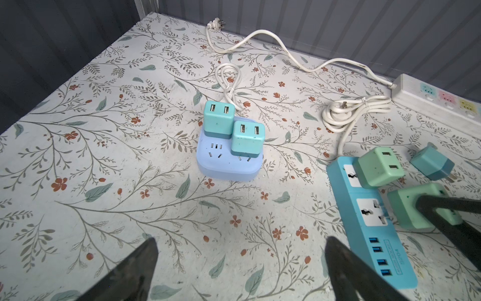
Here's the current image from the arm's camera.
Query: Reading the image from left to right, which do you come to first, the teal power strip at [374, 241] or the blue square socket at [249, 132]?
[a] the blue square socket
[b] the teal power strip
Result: a
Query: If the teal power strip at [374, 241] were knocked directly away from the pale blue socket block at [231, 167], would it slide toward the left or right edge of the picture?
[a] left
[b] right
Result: b
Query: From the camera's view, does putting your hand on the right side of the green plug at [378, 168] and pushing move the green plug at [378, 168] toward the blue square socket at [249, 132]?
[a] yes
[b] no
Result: a
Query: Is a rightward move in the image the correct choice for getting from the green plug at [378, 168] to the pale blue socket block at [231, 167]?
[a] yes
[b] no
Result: b
